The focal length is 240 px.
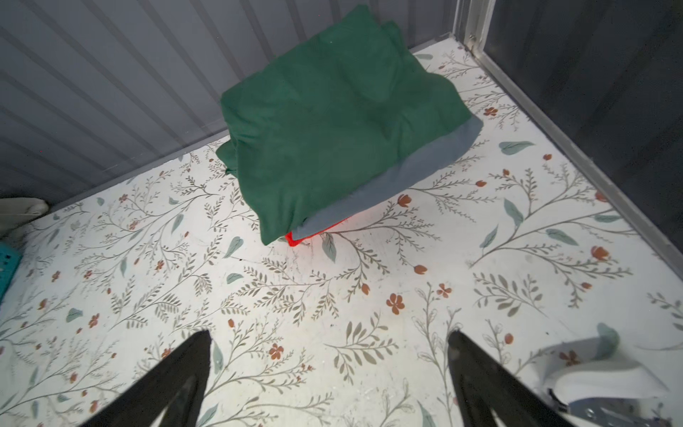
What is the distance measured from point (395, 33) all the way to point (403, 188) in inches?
7.01

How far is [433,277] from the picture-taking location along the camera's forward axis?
0.754ft

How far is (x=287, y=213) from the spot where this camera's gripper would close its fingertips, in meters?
0.149

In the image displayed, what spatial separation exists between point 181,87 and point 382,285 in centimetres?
41.1

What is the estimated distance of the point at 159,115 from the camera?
1.354 feet

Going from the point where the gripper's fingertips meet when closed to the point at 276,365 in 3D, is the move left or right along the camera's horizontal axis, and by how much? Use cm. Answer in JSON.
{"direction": "left", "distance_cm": 5.1}

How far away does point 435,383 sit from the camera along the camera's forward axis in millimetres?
195

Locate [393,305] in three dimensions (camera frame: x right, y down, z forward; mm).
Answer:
(61, 87, 229)

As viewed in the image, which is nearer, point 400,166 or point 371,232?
point 400,166

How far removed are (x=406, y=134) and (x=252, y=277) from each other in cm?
22.4

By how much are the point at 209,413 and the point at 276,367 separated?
0.253ft

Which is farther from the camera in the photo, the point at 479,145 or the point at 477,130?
the point at 479,145

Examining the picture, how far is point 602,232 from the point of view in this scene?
0.207 meters

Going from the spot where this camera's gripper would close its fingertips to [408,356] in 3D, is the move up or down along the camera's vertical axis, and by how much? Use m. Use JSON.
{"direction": "down", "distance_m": 0.070}

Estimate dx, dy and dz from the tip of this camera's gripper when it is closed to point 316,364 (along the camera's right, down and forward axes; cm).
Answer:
(-1.1, 8.8, 13.1)

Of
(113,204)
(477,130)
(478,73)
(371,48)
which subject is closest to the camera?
(477,130)

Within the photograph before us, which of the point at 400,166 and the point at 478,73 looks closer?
the point at 400,166

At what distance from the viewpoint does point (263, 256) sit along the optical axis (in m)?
0.293

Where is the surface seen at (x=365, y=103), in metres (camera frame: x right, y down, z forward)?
(0.036, -0.099, 0.242)

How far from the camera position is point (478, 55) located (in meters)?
0.397

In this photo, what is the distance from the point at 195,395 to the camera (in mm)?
84

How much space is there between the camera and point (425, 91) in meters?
0.225

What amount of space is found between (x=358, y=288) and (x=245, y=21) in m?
0.362

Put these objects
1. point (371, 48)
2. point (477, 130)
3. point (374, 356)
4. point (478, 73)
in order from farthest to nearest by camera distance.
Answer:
point (478, 73)
point (371, 48)
point (477, 130)
point (374, 356)

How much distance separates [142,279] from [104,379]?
0.359 ft

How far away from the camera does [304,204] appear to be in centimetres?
22.8

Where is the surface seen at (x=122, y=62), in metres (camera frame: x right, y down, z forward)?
(-0.295, -0.195, 0.339)
